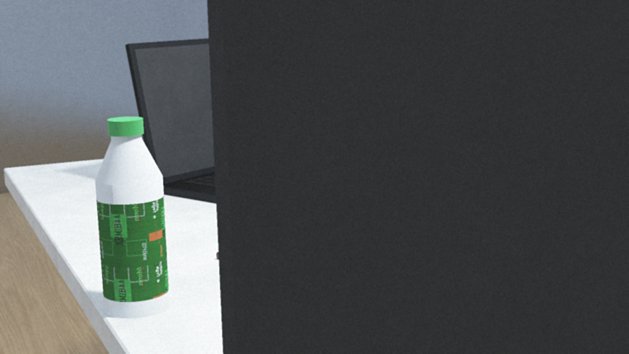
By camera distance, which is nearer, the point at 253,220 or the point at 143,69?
the point at 253,220

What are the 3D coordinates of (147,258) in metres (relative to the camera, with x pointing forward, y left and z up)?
(0.772, 0.144, -0.070)

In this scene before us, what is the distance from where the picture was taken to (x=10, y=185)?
1430 mm

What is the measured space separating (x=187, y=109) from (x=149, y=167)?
57.6 cm

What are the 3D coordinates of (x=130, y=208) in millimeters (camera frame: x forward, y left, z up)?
(758, 156, -27)

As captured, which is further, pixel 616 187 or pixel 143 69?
pixel 143 69

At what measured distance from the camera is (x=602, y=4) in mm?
471

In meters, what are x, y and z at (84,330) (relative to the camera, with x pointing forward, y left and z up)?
(2.513, 0.647, -0.432)

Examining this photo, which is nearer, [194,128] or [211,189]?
[211,189]

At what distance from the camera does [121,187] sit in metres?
0.754

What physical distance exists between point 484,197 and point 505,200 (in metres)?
0.014

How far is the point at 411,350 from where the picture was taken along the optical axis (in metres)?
0.457

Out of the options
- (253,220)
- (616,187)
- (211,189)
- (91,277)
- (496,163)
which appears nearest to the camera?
(253,220)

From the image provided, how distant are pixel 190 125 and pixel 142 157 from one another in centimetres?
57.4

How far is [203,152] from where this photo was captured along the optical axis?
4.429 feet

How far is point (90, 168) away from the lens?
4.853ft

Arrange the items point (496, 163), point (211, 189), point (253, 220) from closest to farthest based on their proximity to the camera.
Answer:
point (253, 220) < point (496, 163) < point (211, 189)

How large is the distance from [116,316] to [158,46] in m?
0.611

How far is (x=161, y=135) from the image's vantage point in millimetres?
1290

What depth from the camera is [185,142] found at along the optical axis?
132.5 cm

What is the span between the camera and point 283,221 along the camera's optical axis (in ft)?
1.358

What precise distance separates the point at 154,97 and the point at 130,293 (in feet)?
1.845
